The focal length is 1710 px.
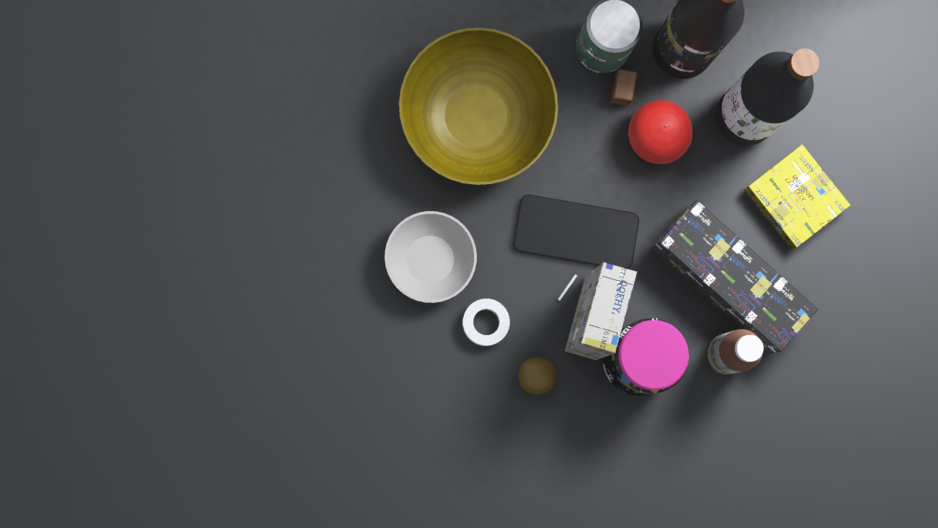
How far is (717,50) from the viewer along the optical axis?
197.1 cm

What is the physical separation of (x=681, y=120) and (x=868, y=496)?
0.510 metres

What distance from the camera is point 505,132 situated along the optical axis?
6.871 ft

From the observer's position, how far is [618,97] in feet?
6.809

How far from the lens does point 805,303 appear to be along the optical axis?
202.6cm

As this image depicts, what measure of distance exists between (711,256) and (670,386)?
17.1 cm

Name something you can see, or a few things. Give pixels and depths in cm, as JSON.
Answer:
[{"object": "phone", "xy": [575, 232], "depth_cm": 208.3}, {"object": "jar", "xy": [648, 358], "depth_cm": 195.0}]

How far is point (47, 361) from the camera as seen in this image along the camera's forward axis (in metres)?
2.044

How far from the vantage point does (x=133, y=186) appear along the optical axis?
2.070 m

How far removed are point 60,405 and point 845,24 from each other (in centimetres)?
106.9

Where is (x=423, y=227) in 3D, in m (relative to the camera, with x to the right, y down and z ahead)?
(-0.055, -0.044, 2.070)

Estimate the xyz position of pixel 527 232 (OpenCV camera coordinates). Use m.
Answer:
(0.071, -0.038, 2.080)

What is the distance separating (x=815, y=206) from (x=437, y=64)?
49.1 centimetres

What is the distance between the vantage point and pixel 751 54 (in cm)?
212.4

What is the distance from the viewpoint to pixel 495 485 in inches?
80.91
